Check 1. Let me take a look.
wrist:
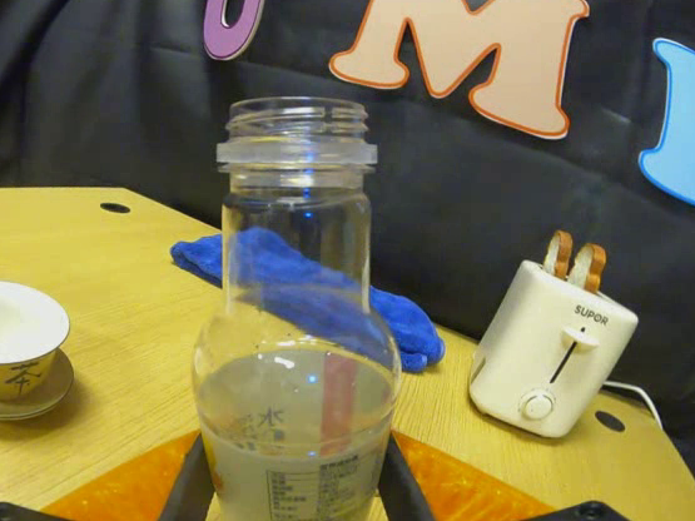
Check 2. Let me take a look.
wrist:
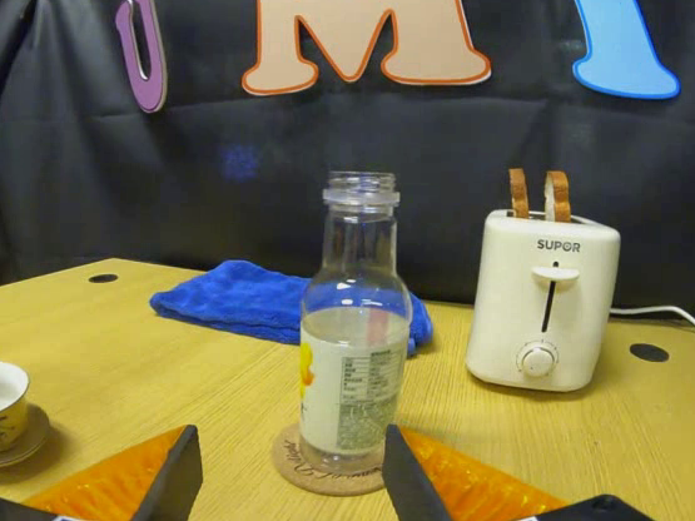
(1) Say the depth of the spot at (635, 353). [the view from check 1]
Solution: About 19.1 inches
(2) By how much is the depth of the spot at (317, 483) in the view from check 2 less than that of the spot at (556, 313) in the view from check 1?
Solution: 4.5 inches
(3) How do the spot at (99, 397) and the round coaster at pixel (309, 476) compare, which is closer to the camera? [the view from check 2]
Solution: The round coaster at pixel (309, 476)
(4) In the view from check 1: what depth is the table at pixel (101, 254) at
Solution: About 17.7 inches
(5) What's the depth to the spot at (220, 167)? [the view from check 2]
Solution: About 25.8 inches
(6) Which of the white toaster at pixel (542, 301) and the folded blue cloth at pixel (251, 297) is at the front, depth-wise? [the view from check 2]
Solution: The white toaster
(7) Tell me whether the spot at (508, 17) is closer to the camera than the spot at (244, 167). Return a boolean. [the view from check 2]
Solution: True
